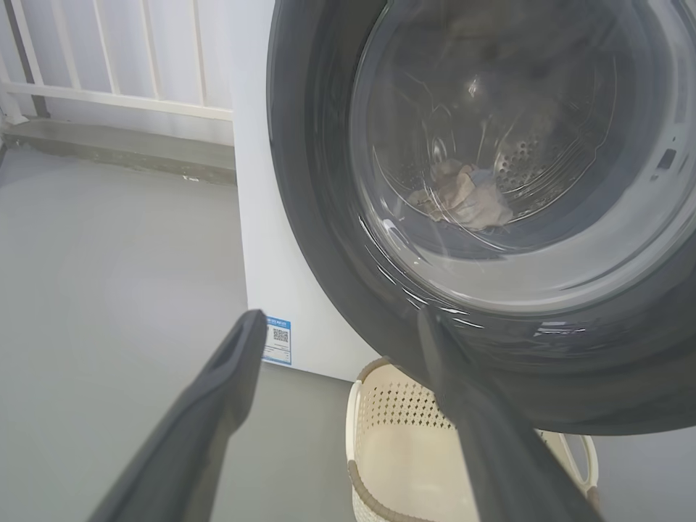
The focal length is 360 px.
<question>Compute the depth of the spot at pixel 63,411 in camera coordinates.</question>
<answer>56.2 centimeters</answer>
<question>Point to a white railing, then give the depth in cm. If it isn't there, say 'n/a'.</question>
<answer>106,94, 137.4 centimeters</answer>
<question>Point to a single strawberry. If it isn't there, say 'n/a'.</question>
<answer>n/a</answer>
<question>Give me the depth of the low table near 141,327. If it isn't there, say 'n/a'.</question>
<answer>n/a</answer>
